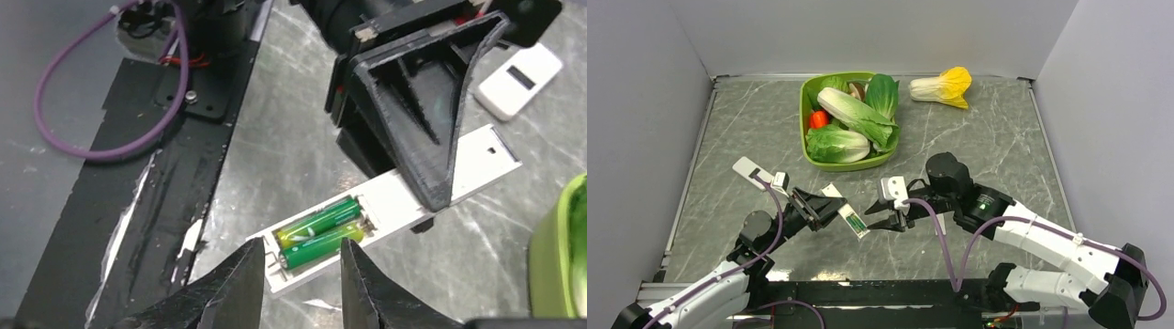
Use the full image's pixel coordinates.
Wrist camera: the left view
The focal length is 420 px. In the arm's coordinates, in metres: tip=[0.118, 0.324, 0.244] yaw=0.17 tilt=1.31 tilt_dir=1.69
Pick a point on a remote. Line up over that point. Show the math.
Remote: pixel (479, 163)
Spot straight below the gripper: (285, 281)
Error right in the image ≈ 0.100 m
Error up in the image ≈ 0.066 m
Image right, in the arm's axes = (cos(yaw), sin(yaw)) = (cos(0.17), sin(0.17)) = (0.986, 0.169)
Image up, in the arm's axes = (-sin(yaw), cos(yaw)) = (-0.169, 0.986)
Move = error right × image right + error up × image up = 0.100 × (0.986, 0.169) + 0.066 × (-0.169, 0.986) = (0.087, 0.082) m
New position = tip + move = (0.118, 0.324) + (0.087, 0.082) = (0.205, 0.406) m
Length of the move = √(0.087² + 0.082²) = 0.120 m
Lined up before moving (within 0.02 m)? 0.120 ≥ 0.02, so no
